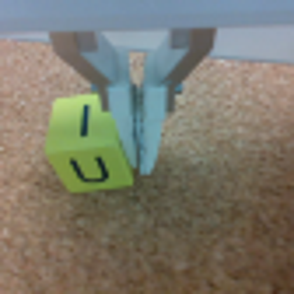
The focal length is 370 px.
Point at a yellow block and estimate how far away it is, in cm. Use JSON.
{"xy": [85, 148], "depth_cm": 15.6}
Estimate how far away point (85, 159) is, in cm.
16.3
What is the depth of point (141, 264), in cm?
16.4
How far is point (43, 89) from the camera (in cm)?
24.1
